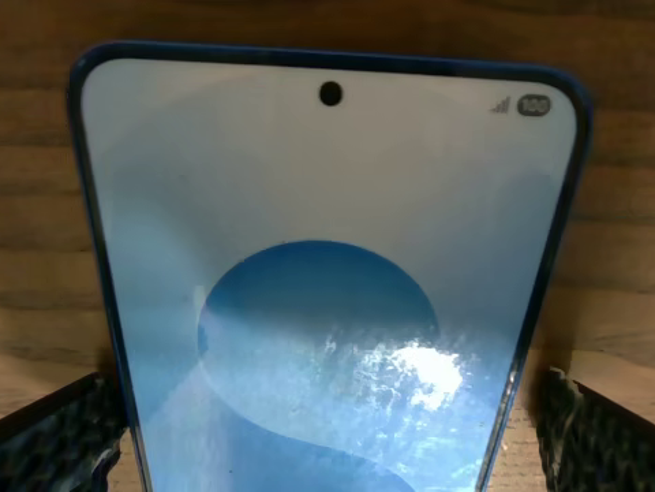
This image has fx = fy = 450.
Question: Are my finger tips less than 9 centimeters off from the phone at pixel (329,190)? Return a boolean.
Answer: True

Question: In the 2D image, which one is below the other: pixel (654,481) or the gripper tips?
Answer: Pixel (654,481)

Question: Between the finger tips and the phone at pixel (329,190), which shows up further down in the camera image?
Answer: The finger tips

